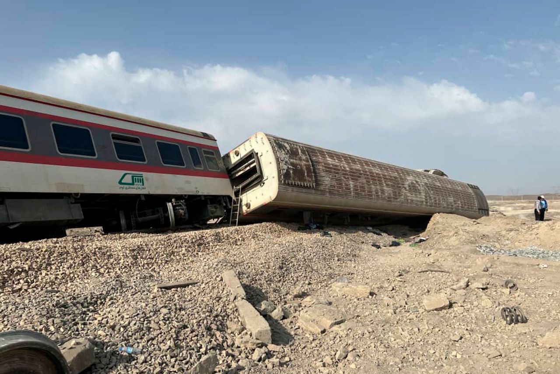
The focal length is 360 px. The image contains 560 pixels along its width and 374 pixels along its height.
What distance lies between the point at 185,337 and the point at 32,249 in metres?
3.02

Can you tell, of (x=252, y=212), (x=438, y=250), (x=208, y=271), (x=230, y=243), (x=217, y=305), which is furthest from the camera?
(x=252, y=212)

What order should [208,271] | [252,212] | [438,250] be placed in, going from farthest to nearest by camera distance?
[252,212], [438,250], [208,271]

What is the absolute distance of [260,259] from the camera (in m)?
6.21

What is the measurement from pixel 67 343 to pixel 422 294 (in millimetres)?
4651

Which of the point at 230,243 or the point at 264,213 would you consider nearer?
the point at 230,243

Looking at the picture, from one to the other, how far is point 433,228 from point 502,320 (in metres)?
9.27

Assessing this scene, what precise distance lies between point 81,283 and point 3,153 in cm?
331

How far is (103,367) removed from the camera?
9.18ft

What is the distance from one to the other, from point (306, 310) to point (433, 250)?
5386 mm

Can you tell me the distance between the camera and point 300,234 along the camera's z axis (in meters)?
9.34

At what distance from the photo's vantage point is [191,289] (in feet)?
15.1

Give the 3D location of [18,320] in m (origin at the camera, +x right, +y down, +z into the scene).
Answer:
(-2.30, 1.17, 3.20)

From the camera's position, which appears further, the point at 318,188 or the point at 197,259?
the point at 318,188

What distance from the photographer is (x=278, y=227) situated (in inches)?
381

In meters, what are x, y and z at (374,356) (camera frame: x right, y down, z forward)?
(0.98, 1.76, 3.77)

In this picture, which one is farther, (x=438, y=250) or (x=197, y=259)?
(x=438, y=250)

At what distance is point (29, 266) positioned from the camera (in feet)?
14.9

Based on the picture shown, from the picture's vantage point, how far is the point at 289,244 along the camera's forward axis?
7.64m

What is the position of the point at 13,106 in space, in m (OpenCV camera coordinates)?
(-4.77, -1.44, 6.50)

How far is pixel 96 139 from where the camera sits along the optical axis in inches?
305

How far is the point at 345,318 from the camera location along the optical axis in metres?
4.54

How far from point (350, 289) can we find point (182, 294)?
2.49 metres
